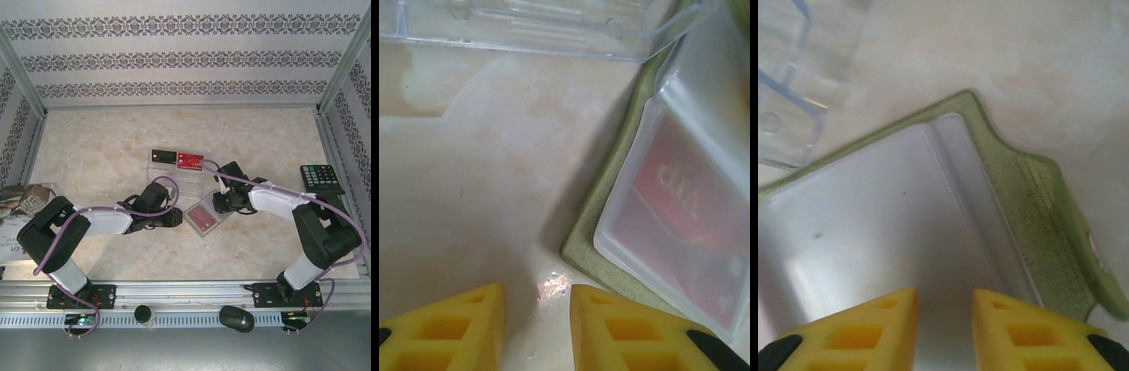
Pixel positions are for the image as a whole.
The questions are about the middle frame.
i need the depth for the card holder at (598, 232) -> I'd estimate 101 mm.
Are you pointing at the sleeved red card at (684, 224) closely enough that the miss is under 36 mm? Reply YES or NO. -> NO
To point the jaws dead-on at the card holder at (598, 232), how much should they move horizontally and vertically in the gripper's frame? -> About 20 mm right and 14 mm up.
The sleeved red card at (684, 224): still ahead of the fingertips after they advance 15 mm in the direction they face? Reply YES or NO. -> YES
